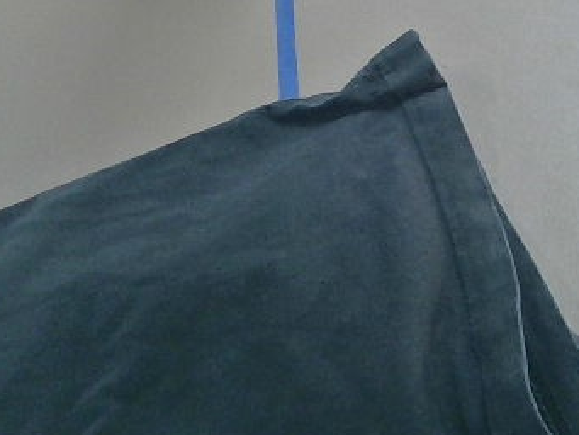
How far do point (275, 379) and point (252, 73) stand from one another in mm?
166

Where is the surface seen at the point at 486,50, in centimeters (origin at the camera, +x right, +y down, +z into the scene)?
(9.7, -8.2, 37.4)

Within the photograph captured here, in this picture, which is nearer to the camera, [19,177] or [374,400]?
[374,400]

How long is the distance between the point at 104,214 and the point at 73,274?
0.099ft

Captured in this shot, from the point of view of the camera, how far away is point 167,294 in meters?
0.344

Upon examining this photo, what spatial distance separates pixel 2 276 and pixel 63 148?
7.3cm

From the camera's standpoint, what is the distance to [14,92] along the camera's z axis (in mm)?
440

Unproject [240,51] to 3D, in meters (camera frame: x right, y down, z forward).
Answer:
(-0.026, -0.087, 0.415)

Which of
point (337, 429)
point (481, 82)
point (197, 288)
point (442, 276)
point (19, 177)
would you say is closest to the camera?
point (337, 429)

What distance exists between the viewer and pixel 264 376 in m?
0.313

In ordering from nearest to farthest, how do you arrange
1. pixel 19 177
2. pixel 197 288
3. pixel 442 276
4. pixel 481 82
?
pixel 442 276 → pixel 197 288 → pixel 481 82 → pixel 19 177

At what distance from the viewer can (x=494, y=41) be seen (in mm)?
376

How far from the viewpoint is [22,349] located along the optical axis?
1.149 feet

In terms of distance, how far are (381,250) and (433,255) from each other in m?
0.022

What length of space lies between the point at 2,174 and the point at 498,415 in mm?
270

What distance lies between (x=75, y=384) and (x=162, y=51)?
0.598ft

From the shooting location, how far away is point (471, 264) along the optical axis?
31.8 cm

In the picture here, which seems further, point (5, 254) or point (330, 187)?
point (5, 254)

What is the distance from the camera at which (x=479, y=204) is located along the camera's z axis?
328 mm

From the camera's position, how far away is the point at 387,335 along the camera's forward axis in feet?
1.010

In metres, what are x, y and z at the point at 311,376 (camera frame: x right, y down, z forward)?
(0.009, 0.061, 0.307)

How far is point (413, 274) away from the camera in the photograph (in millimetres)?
320

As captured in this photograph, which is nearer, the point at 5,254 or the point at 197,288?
the point at 197,288
